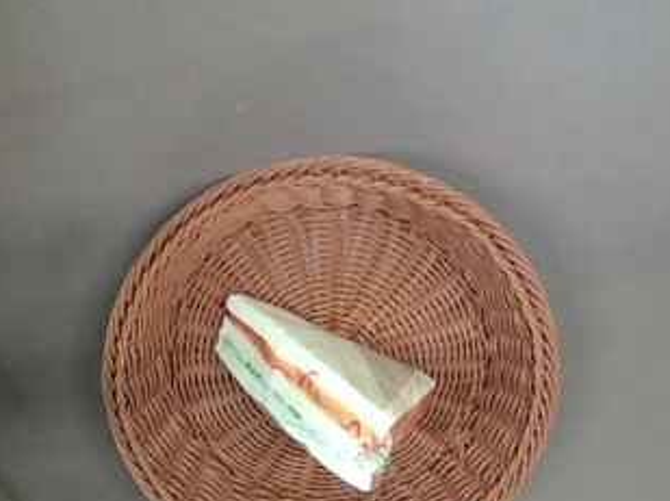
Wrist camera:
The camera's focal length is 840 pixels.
(1) Is distance camera to the spot at 139,111 smaller than 110 cm?
Solution: yes
(2) Can you tell how far the spot at 484,40 is from the camera (cm)? No need to be exact.
Solution: It's about 55 cm away.
(3) From this vantage point, how far off is the spot at 341,48 (cm)? No need to be exact.
Solution: It's 54 cm away.
